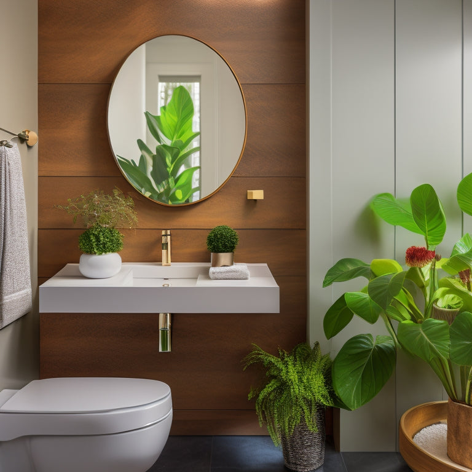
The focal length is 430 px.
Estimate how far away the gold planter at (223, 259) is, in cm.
186.4
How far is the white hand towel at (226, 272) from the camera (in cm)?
175.0
